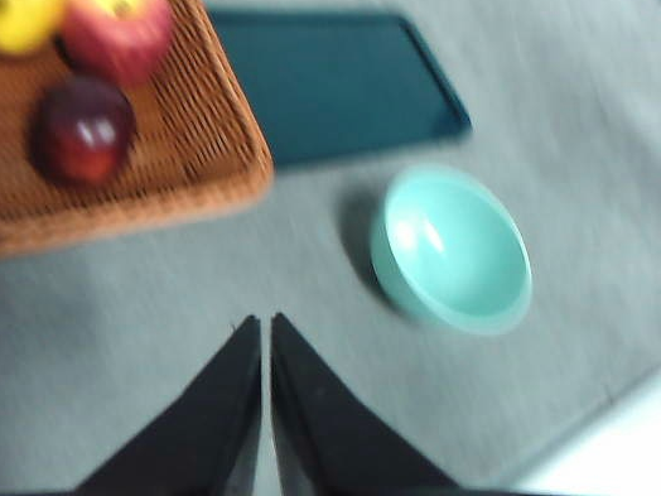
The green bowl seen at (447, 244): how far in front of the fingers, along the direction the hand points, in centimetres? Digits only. 31.6
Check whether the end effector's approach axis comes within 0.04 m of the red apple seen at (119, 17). Nope
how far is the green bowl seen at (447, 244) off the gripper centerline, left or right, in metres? right 0.145
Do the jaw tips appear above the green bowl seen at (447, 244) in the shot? Nope
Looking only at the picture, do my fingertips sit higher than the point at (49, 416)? Yep
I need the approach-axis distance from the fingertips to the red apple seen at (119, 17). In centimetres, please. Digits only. 26.8
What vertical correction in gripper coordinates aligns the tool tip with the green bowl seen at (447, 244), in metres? down 0.130
